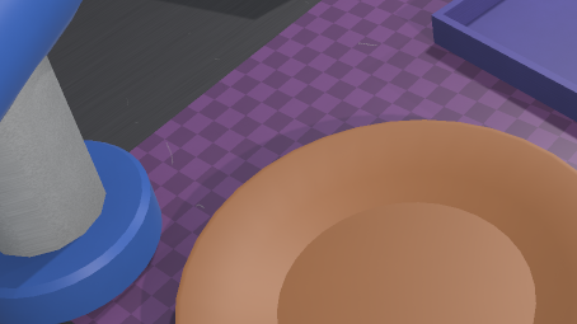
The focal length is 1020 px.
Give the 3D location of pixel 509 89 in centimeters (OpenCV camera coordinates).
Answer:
(14.8, -4.9, 67.6)

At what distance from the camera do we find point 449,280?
569 mm

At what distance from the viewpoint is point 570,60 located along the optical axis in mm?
682

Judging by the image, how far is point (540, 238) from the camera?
572 mm

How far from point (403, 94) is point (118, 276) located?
228 millimetres

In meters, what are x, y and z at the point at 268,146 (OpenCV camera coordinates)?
(-0.013, -0.010, 0.679)

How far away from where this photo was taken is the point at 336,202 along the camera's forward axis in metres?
0.621

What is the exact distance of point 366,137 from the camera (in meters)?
0.638

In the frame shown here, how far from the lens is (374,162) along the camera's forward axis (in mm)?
631

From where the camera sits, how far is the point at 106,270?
23.23 inches

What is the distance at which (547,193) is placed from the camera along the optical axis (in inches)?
23.01
